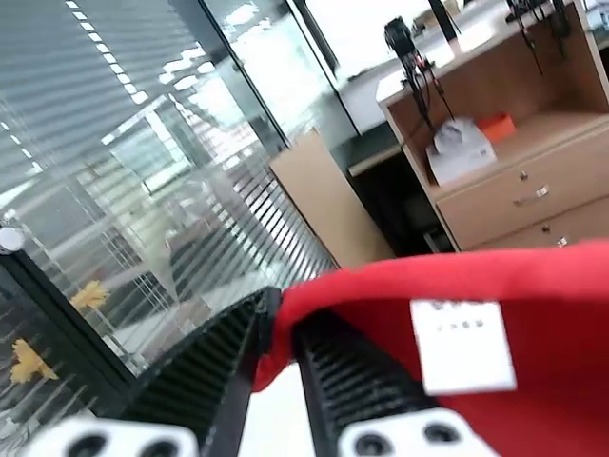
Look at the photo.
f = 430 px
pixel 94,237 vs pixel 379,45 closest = Pixel 94,237
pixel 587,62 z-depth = 4.6 ft
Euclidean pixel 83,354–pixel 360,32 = 8.7 ft
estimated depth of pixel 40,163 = 2.6 ft
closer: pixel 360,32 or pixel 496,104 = Pixel 496,104
